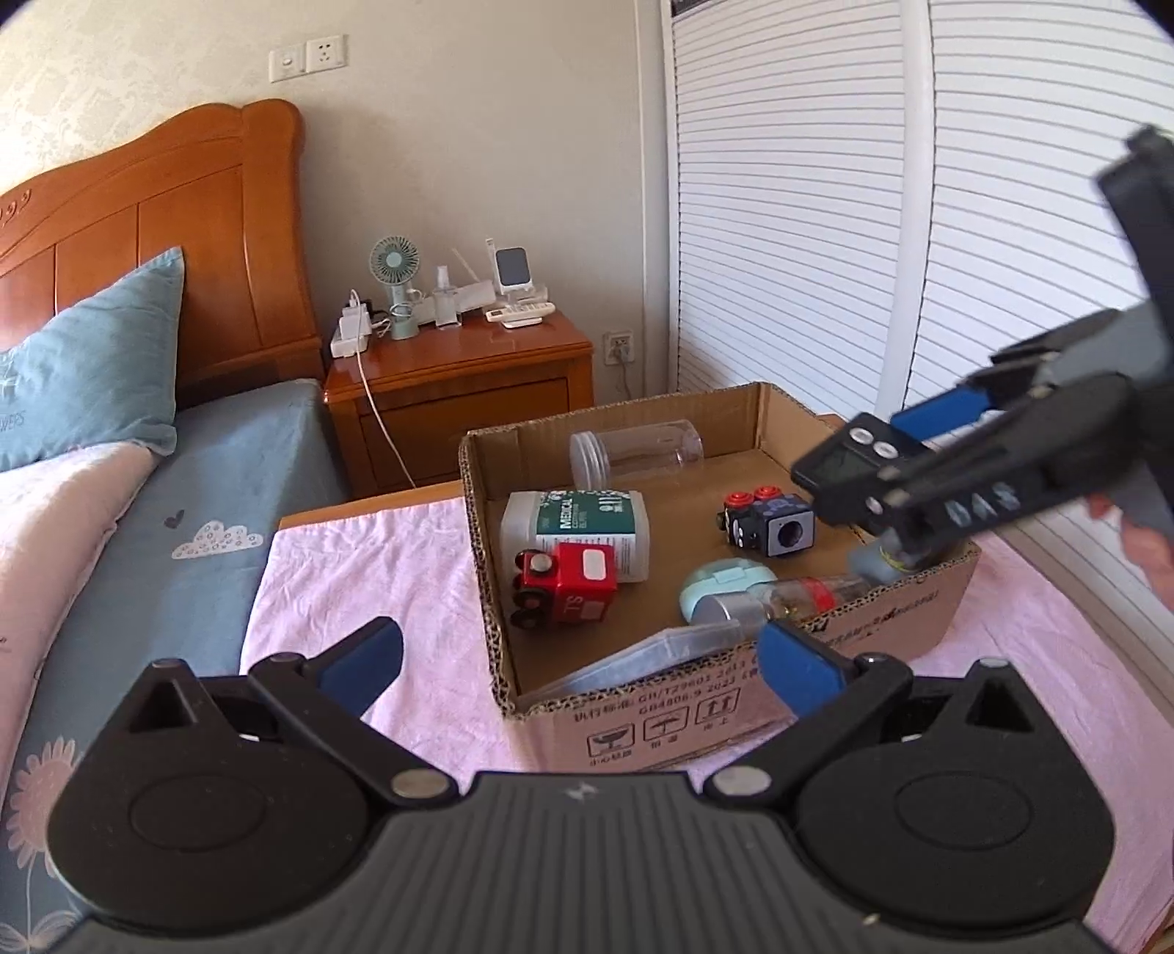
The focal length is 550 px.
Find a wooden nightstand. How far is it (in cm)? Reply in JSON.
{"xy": [456, 382], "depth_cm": 89.4}
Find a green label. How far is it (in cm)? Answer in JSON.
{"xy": [576, 525], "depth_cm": 30.2}
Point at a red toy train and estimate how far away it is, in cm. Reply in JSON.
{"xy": [565, 595], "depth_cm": 26.5}
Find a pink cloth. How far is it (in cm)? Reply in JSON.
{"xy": [352, 587], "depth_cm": 35.6}
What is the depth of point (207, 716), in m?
0.06
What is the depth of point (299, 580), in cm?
36.3
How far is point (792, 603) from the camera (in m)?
0.23
